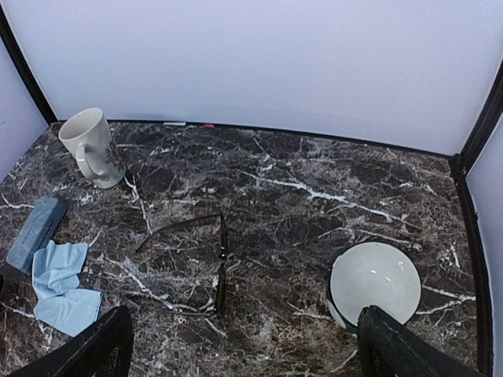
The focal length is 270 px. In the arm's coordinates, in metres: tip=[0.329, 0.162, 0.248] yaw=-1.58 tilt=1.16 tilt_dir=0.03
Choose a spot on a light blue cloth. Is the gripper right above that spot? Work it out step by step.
Light blue cloth: pixel (67, 308)
Spot straight below the gripper: (262, 364)
Gap right in the image: about -0.301 m
Gap up in the image: about 0.053 m
Image right, in the arm's axes = (cos(yaw), sin(yaw)) = (cos(-1.58), sin(-1.58)) = (-0.009, -1.000)
Image up, in the arm's axes = (-sin(yaw), cos(yaw)) = (1.000, -0.009)
Move = gap right * image right + gap up * image up = -0.301 * (-0.009, -1.000) + 0.053 * (1.000, -0.009) = (0.056, 0.301) m
Goal = tip + move = (0.329, 0.162) + (0.056, 0.301) = (0.385, 0.463) m
Length of the move = sqrt(0.056^2 + 0.301^2) = 0.306 m
Lined up (within 0.02 m)? 0.306 >= 0.02, so no
